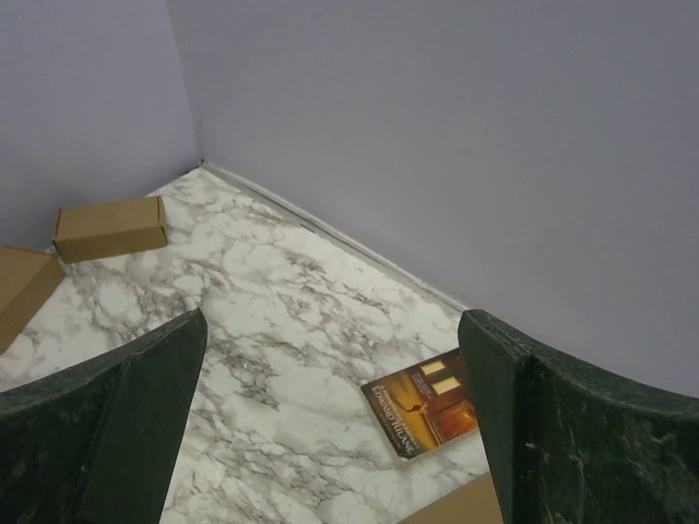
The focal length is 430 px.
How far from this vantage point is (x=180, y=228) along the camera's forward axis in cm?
86.3

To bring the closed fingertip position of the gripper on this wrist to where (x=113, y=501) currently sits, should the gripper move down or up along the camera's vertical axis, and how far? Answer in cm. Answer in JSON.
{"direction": "down", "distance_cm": 3.2}

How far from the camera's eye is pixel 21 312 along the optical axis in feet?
2.207

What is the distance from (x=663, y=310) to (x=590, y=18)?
0.389 m

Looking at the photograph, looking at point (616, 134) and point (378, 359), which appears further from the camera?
point (378, 359)

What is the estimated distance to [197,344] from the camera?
13.8cm

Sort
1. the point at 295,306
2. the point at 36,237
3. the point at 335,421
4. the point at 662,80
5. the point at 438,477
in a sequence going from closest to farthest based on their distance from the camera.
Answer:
the point at 662,80
the point at 438,477
the point at 335,421
the point at 295,306
the point at 36,237

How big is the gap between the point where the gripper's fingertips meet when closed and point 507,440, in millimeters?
67

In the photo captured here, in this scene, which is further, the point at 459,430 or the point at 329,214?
the point at 329,214

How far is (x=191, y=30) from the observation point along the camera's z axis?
825 millimetres

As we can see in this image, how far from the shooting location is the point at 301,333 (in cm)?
71.8

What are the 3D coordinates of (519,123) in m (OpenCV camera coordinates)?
(0.219, -0.183, 0.557)

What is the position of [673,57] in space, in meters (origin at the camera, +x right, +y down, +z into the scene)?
(0.326, -0.210, 0.431)

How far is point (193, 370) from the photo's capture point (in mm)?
136

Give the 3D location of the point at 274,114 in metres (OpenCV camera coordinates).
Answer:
(-0.147, -0.286, 0.819)

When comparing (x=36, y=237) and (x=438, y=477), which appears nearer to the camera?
(x=438, y=477)

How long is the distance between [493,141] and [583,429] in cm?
57.6

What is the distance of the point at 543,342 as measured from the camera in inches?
28.91

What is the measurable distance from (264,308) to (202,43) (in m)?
0.531

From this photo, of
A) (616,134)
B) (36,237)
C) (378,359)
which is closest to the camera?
(616,134)

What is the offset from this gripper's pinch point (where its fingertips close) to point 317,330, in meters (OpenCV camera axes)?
(-0.051, 0.093, 0.575)

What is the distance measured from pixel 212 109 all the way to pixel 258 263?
372 millimetres

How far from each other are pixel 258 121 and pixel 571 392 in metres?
0.870

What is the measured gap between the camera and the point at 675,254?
0.530 m

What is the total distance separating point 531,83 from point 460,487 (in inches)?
20.21

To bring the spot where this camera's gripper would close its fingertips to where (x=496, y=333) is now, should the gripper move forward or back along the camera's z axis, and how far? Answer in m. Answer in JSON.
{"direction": "back", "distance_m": 0.032}

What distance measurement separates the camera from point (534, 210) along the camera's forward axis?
61.1cm
